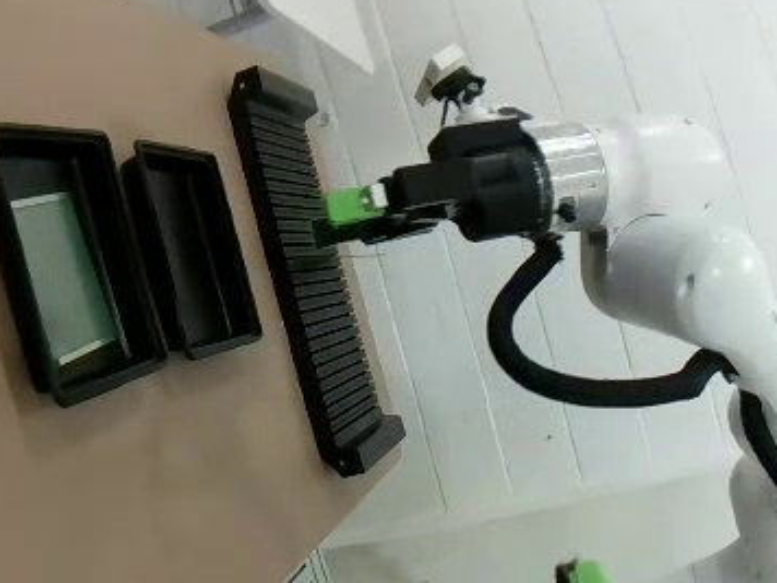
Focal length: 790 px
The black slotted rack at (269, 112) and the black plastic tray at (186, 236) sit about 27 cm from each other.
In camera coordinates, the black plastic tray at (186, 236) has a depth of 71 cm.
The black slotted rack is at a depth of 91 cm.
